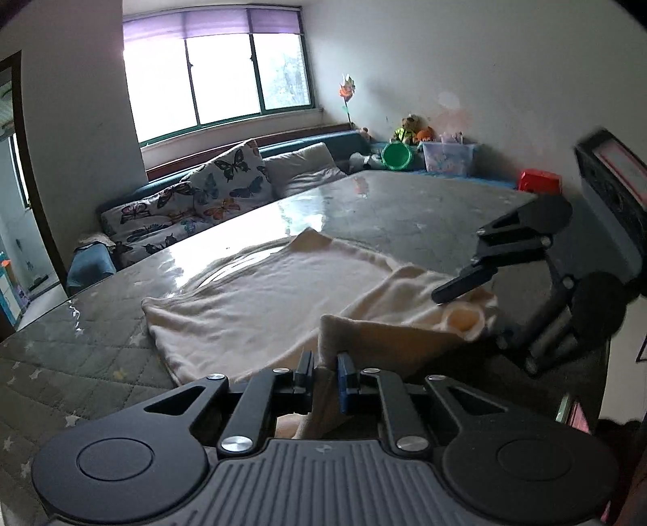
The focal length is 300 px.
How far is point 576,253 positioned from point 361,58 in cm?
295.7

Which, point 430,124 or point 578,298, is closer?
point 578,298

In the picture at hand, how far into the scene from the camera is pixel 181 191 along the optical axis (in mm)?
1613

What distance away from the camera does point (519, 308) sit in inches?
10.16

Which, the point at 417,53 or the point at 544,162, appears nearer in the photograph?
the point at 544,162

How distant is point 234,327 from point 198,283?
0.440 feet

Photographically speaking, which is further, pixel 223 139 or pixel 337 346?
pixel 223 139

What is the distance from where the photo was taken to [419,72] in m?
1.919

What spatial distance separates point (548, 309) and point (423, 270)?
0.161 meters

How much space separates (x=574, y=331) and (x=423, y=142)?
2223mm

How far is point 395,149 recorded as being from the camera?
2204 mm

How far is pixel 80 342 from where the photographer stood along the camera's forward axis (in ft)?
0.986

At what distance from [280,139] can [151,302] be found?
2.495m

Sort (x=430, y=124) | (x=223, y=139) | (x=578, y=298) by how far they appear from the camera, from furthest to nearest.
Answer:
1. (x=223, y=139)
2. (x=430, y=124)
3. (x=578, y=298)

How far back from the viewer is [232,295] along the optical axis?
0.357 metres

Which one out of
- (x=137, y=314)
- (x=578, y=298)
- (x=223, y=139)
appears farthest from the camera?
(x=223, y=139)

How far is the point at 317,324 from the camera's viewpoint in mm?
288

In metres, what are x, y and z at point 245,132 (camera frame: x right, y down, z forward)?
(-0.761, -1.438, 2.508)

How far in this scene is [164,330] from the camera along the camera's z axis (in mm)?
305

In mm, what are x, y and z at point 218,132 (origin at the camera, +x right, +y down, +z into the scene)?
(-980, -1386, 2351)

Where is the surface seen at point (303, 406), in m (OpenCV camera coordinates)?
(-0.009, 0.046, 0.109)

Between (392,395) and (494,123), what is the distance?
234.2 centimetres

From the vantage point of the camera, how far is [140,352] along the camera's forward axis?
27.6cm
